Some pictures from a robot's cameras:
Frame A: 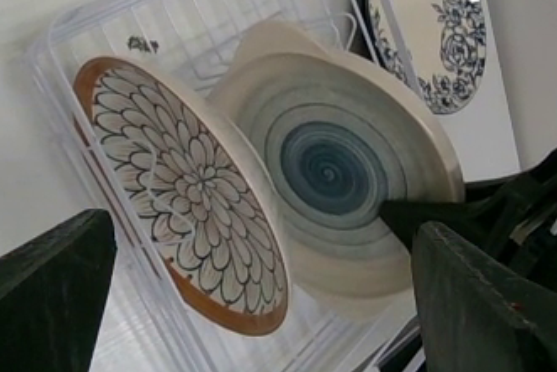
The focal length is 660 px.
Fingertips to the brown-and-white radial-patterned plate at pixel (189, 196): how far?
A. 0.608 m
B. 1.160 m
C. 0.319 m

C. 0.319 m

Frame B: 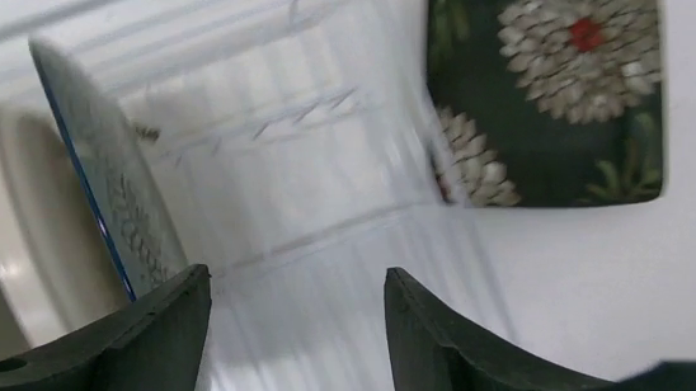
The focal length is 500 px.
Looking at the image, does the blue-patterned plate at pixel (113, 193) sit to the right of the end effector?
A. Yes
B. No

B. No

